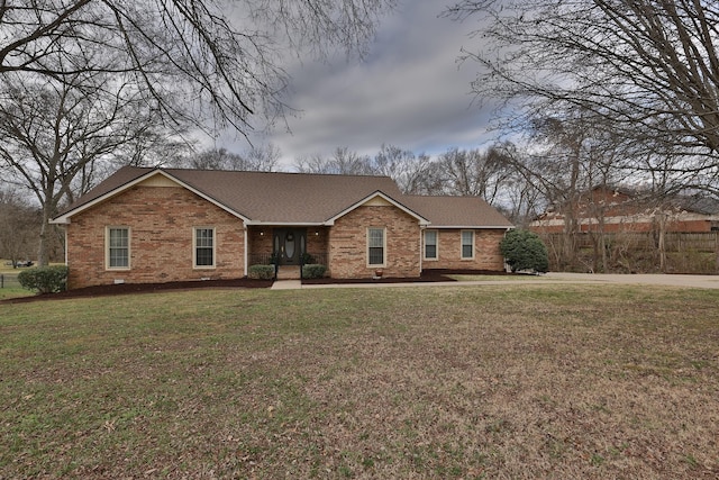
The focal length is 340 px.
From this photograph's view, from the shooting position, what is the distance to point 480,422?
3.34 m

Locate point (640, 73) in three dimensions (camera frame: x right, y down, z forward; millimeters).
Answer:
(4289, -2534, 5254)

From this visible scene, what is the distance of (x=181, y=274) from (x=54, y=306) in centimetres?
458

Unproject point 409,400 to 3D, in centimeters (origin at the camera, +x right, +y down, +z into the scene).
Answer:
(55, 176, 378)

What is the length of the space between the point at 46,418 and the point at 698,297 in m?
15.4

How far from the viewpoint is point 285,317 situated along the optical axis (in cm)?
795

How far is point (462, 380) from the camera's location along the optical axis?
4324 millimetres

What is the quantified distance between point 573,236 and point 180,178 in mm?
25088

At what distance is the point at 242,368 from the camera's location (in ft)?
15.6

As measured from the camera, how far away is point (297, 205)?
668 inches

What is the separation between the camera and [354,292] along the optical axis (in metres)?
11.8

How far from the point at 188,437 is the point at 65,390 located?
215 cm

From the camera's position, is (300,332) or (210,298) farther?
(210,298)

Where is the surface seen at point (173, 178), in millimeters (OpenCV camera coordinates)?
(-7542, -2507, 13984)

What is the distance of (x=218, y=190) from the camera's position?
17.1 meters

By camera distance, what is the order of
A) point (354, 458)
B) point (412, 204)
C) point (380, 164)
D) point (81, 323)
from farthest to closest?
point (380, 164), point (412, 204), point (81, 323), point (354, 458)

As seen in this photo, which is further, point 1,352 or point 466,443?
point 1,352

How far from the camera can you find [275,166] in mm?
35875

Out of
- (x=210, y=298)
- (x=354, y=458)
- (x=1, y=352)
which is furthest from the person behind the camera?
(x=210, y=298)

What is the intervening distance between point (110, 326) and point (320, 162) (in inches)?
1264

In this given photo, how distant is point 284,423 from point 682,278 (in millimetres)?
21989

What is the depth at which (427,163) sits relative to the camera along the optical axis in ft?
136

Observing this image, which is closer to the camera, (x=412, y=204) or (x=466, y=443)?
(x=466, y=443)
